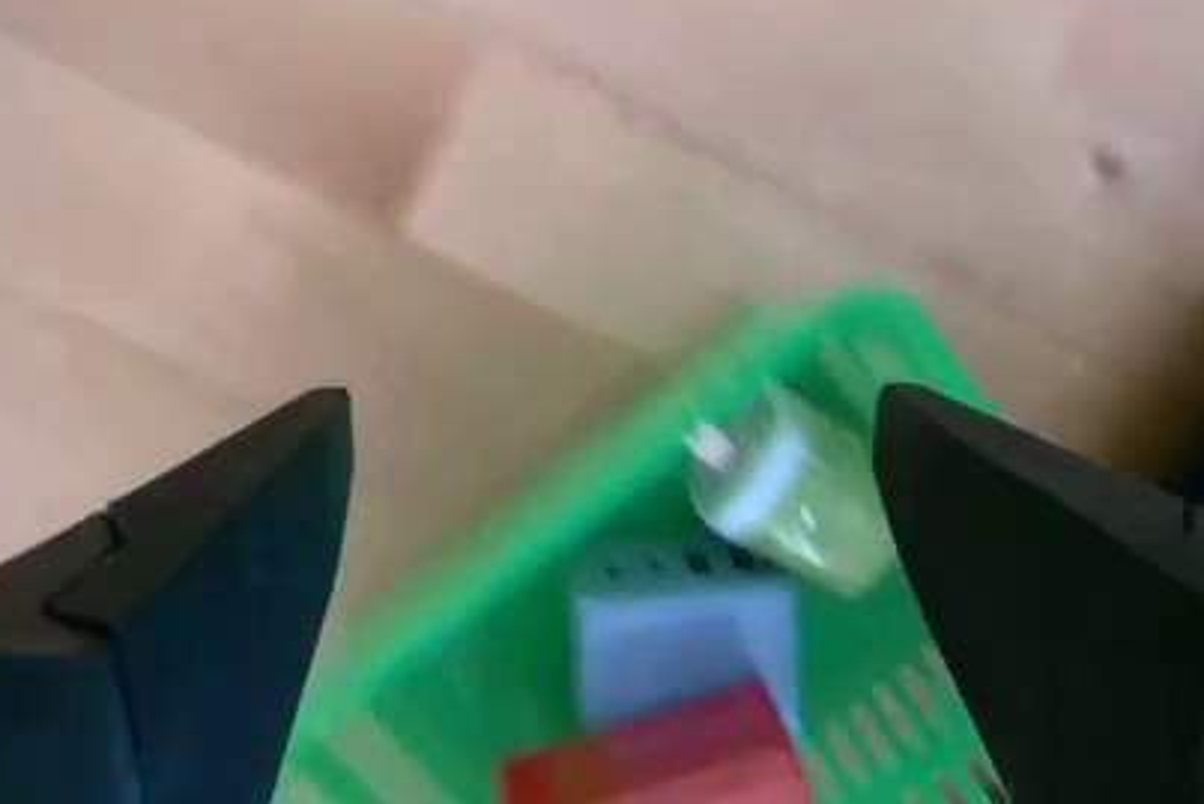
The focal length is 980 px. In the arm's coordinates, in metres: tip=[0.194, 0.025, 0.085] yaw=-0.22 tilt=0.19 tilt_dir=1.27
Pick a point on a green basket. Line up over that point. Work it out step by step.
Green basket: at (440, 697)
Going straight down, the gripper lands at: (578, 272)
Gap right in the picture: about -0.030 m
Gap up in the picture: about -0.099 m
Picture right, in the arm's axes = (cos(yaw), sin(yaw)) = (cos(-0.22), sin(-0.22)) = (0.976, -0.218)
Picture up, in the arm's axes = (-sin(yaw), cos(yaw)) = (0.218, 0.976)
Move = gap right * picture right + gap up * picture up = -0.030 * (0.976, -0.218) + (-0.099) * (0.218, 0.976) = (-0.051, -0.090) m
New position = tip + move = (0.194, 0.025) + (-0.051, -0.090) = (0.143, -0.065) m
Distance to move = sqrt((-0.051)^2 + (-0.090)^2) = 0.103 m
Already lined up (within 0.02 m)? 0.103 >= 0.02, so no
